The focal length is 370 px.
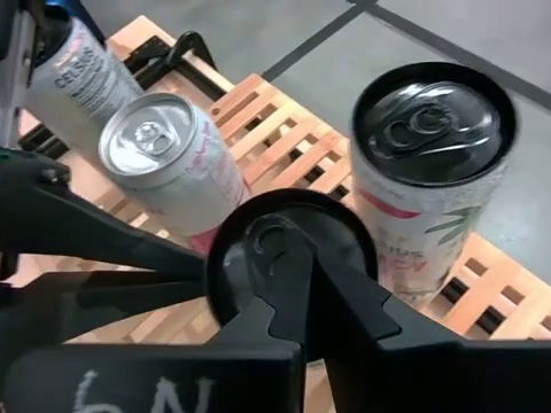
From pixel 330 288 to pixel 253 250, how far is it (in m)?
0.04

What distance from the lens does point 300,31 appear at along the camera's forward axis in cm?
183.9

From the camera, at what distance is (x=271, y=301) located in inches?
2.83

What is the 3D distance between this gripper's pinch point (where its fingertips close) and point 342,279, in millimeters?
27

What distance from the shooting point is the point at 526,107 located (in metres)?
1.40

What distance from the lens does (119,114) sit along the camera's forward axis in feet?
0.68

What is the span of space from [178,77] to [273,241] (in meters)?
0.59

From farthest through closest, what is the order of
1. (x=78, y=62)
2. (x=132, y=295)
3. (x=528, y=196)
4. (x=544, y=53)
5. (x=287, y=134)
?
(x=544, y=53) → (x=528, y=196) → (x=287, y=134) → (x=78, y=62) → (x=132, y=295)

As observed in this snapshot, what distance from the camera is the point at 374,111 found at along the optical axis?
0.14 metres

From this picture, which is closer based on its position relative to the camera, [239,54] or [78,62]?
[78,62]

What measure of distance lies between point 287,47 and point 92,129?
174.9cm

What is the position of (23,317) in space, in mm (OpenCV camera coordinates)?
(-77, 34, 114)

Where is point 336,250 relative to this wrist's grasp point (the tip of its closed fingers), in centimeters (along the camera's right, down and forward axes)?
(0.7, -0.4, 0.5)

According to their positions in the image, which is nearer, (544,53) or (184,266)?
(184,266)

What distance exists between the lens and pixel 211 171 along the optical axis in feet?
0.66

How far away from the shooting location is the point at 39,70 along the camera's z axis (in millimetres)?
190

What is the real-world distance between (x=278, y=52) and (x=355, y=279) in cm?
188.9

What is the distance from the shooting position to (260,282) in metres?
0.11

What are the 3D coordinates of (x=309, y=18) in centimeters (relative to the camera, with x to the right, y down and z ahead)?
(17.2, -95.1, 186.9)

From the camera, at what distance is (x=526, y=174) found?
1284mm

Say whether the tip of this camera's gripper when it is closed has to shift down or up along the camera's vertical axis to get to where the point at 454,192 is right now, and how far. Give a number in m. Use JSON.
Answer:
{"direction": "up", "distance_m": 0.022}

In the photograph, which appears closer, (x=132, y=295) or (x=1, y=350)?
(x=1, y=350)

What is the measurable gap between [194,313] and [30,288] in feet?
0.52

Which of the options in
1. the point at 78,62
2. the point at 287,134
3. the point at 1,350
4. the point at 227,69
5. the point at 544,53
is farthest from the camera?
the point at 227,69

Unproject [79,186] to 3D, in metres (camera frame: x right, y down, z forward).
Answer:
(-0.302, -0.031, 0.576)

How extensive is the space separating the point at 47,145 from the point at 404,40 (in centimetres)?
157.6

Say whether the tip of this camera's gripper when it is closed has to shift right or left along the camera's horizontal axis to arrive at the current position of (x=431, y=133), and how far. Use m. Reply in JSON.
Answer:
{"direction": "right", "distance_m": 0.041}
